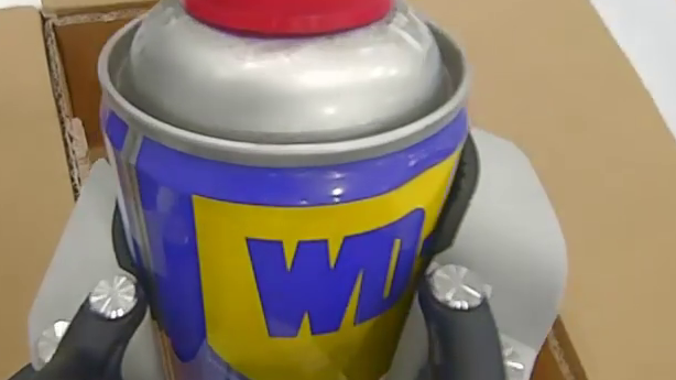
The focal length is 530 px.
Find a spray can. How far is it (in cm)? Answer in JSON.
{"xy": [285, 123], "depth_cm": 7.2}
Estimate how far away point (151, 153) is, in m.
0.078
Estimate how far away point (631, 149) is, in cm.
31.5
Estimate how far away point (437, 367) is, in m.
0.074
